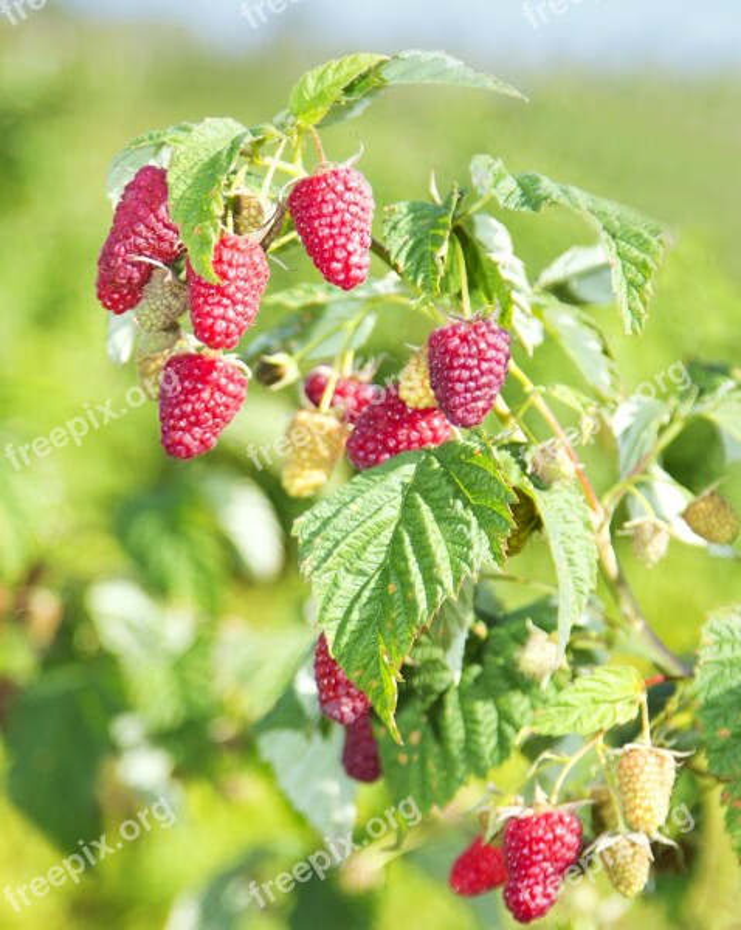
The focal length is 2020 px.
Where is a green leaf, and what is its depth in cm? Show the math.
Pixel: (400, 554)
Edges: (335, 656), (472, 442)
Size in the image = sqrt((472 - 335)^2 + (656 - 442)^2) = 254 px
True size: about 4.9 cm
Distance = focal length * true size / size in the image = 2020 * 4.9 / 254 = 39.0 cm
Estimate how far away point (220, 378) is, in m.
0.41
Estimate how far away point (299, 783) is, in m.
0.50
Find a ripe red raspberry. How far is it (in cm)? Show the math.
Pixel: (137, 241)
Edges: (113, 312), (160, 168)
Size in the image = sqrt((160 - 113)^2 + (312 - 168)^2) = 151 px
True size: about 2.9 cm
Distance = focal length * true size / size in the image = 2020 * 2.9 / 151 = 38.8 cm
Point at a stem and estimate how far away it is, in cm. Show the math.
Pixel: (603, 541)
Edges: (510, 361), (672, 671)
Size in the image = sqrt((672 - 510)^2 + (671 - 361)^2) = 350 px
True size: about 7.6 cm
Distance = focal length * true size / size in the image = 2020 * 7.6 / 350 = 43.9 cm
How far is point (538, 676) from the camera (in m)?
0.44
